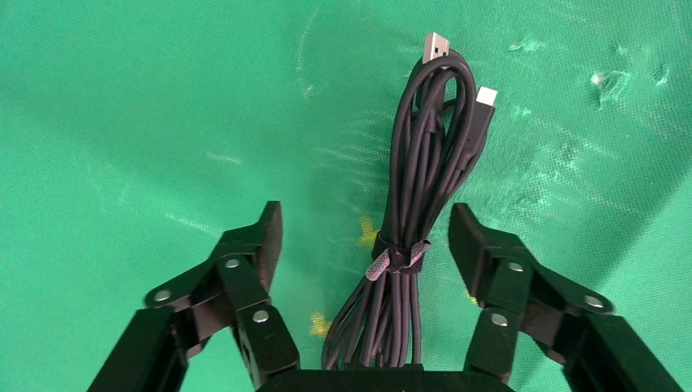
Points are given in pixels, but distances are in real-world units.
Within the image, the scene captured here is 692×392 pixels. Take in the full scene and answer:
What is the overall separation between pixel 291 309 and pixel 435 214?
100 mm

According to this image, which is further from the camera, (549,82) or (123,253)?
(123,253)

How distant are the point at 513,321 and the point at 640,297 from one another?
0.466ft

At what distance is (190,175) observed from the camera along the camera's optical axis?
0.191m

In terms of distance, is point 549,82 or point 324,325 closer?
point 549,82

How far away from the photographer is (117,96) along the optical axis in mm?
186

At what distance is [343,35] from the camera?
0.169 m

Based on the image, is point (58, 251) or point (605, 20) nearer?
point (605, 20)

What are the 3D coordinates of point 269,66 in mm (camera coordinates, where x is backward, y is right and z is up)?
(-175, -38, 66)

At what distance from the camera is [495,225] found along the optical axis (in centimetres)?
18.1

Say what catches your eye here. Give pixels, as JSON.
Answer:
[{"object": "data cable", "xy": [425, 197]}, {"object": "small tie", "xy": [397, 260]}]

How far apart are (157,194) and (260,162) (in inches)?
2.47

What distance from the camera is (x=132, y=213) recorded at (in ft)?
0.653

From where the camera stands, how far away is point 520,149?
0.172m

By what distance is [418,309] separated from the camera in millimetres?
178

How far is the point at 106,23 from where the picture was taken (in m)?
0.178

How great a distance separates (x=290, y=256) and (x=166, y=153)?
87 millimetres

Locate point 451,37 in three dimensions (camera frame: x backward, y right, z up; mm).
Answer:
(-165, 49, 76)
